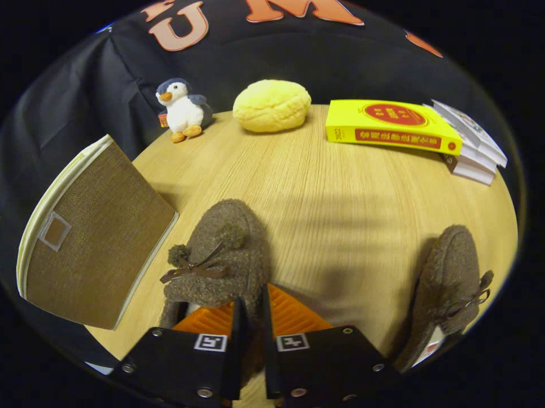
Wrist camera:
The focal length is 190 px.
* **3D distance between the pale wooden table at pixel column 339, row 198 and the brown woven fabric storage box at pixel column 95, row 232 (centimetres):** 30.7
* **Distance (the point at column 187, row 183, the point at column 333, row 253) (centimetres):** 28.6
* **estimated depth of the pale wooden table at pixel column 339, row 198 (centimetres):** 23.7
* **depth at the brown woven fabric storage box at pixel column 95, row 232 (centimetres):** 13.5
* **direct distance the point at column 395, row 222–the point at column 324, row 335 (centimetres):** 19.0
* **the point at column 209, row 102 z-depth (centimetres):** 64.1
